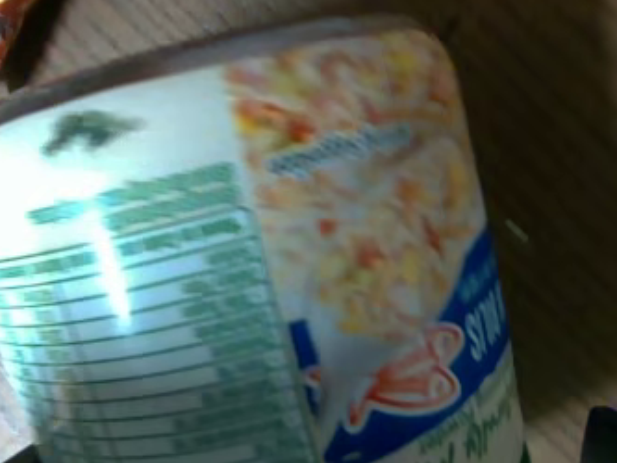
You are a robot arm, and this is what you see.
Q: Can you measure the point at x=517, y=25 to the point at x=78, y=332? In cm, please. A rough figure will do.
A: Around 8 centimeters.
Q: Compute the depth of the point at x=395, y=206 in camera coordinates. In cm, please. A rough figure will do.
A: Around 6 centimeters.
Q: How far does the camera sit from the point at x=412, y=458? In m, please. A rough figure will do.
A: Around 0.07 meters.
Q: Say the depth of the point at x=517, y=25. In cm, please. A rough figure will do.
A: Around 10 centimeters.
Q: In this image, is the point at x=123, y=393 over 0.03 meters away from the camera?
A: Yep.
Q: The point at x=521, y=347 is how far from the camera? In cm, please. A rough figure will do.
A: Around 11 centimeters.
